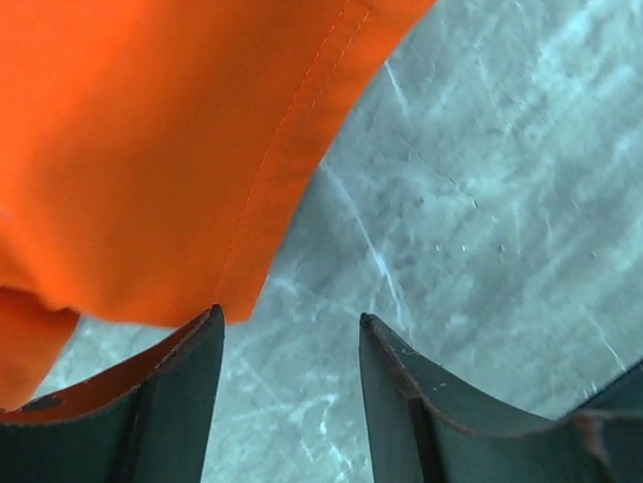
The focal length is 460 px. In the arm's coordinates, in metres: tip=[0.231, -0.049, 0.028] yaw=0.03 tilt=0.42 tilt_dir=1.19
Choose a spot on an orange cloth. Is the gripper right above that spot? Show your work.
Orange cloth: pixel (134, 130)
Going straight down, the gripper lands at: (282, 285)
Error right in the picture ~ -0.039 m
Error up in the picture ~ 0.060 m
Picture right, in the arm's axes = (cos(yaw), sin(yaw)) = (cos(0.03), sin(0.03)) = (1.000, 0.030)
Picture up, in the arm's axes = (-sin(yaw), cos(yaw)) = (-0.030, 1.000)
Move = error right * picture right + error up * picture up = -0.039 * (1.000, 0.030) + 0.060 * (-0.030, 1.000) = (-0.041, 0.059) m
New position = tip + move = (0.231, -0.049) + (-0.041, 0.059) = (0.190, 0.010) m
Length of the move = sqrt((-0.041)**2 + 0.059**2) = 0.072 m
Lined up (within 0.02 m)? 0.072 >= 0.02, so no
